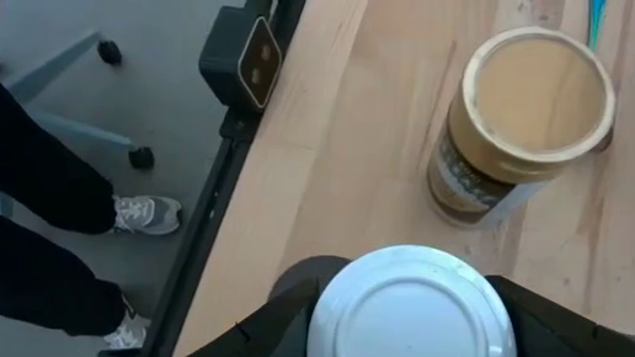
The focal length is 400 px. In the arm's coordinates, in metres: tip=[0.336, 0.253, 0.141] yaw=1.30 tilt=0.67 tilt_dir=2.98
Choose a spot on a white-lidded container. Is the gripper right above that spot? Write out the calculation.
White-lidded container: pixel (411, 339)
Going straight down, the gripper lands at: (399, 291)
Error right in the picture ≈ 0.002 m
Error up in the picture ≈ -0.013 m
Picture right, in the arm's axes = (cos(yaw), sin(yaw)) = (cos(1.30), sin(1.30)) = (0.267, 0.964)
Picture up, in the arm's axes = (-sin(yaw), cos(yaw)) = (-0.964, 0.267)
Move = error right × picture right + error up × picture up = 0.002 × (0.267, 0.964) + (-0.013) × (-0.964, 0.267) = (0.013, -0.002) m
Goal = tip + move = (0.336, 0.253) + (0.013, -0.002) = (0.349, 0.251) m
Length of the move = √(0.013² + (-0.002)²) = 0.013 m
Lined up (within 0.02 m)? 0.013 < 0.02, so yes
